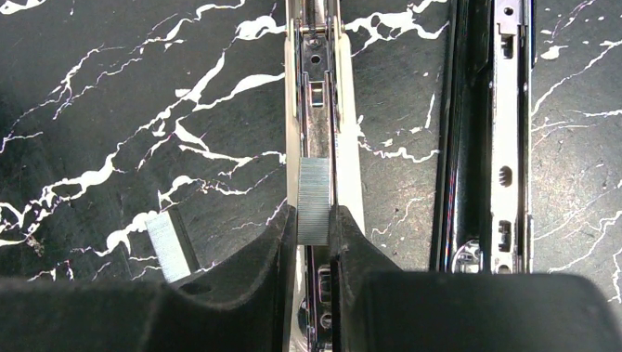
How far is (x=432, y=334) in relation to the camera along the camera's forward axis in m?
0.031

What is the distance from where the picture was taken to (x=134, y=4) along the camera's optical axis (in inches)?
8.40

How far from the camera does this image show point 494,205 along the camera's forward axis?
15.4 cm

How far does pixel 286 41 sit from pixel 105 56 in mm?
95

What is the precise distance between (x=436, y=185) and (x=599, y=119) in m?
0.084

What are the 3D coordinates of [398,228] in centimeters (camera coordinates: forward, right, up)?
(18.7, 4.1, -2.4)

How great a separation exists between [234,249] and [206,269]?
0.016 meters

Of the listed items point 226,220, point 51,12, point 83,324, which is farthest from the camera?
point 51,12

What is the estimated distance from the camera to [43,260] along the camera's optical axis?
0.205m

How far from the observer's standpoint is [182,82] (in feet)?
0.676

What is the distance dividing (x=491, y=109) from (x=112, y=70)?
0.185 meters

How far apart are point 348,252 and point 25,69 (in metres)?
0.211

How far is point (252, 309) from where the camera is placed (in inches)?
2.51

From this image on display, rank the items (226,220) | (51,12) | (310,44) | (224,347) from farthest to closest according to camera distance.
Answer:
(51,12) > (226,220) > (310,44) > (224,347)

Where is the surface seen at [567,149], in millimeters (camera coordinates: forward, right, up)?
(182, 121, 12)

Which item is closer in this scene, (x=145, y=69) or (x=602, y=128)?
(x=602, y=128)

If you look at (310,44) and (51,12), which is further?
(51,12)

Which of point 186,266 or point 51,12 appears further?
point 51,12

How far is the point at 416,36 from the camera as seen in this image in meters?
0.195

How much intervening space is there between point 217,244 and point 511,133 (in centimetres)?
14.1

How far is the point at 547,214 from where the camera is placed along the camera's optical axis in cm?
18.0

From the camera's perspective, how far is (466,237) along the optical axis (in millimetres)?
175

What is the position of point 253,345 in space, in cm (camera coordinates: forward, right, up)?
(6.4, -0.9, -2.6)
